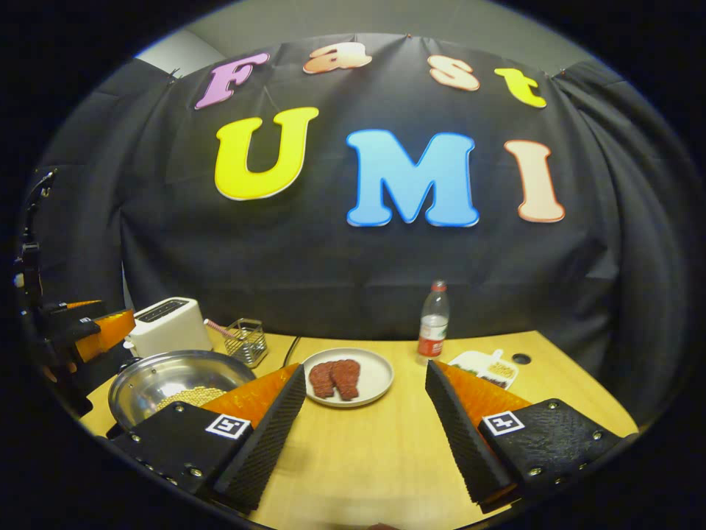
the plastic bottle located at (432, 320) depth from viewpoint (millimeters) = 467
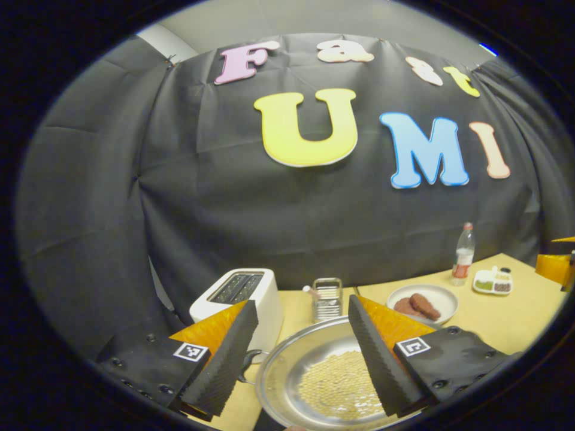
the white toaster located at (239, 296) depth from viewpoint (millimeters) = 332
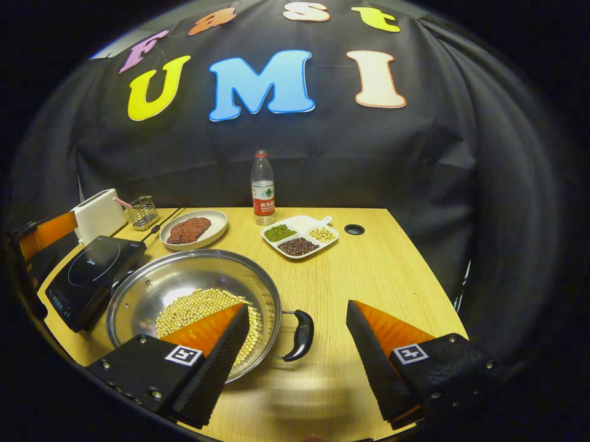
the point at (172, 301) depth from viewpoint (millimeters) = 256
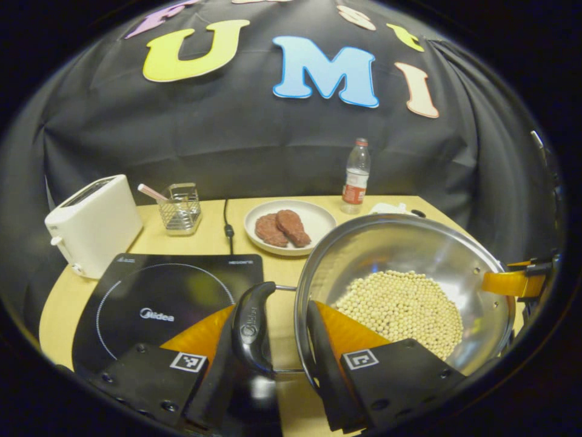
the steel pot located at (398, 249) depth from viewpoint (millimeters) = 242
